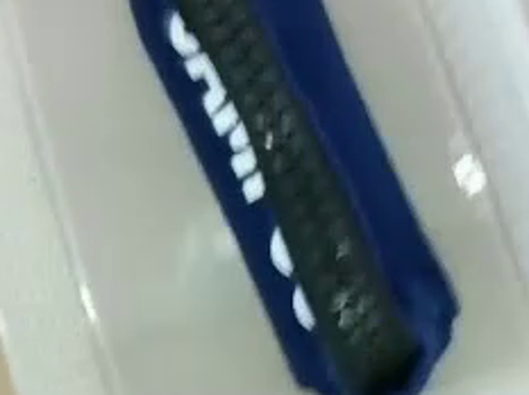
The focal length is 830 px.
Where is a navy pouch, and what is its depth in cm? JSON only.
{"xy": [230, 14], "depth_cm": 26.5}
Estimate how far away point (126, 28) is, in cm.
36.3
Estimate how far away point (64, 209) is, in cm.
36.2
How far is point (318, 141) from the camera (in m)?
0.265
